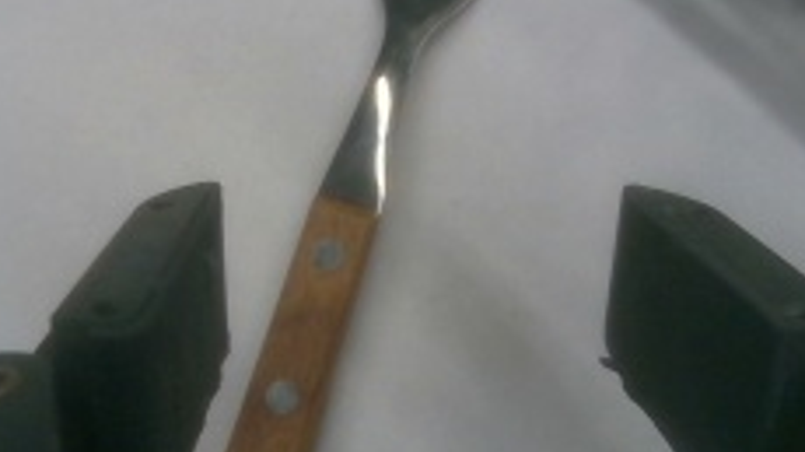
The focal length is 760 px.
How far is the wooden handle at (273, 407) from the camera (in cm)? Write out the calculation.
Physical size ≈ 1.4 cm
Edge pixels: (246, 398), (319, 423)
Size in pixels = √((319 - 246)² + (423 - 398)²) = 77 px
Distance = focal length × physical size / size in pixels = 760 × 1.4 / 77 = 13.8 cm
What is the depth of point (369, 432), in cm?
14.6
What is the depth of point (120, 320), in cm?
6.9
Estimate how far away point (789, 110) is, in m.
0.150
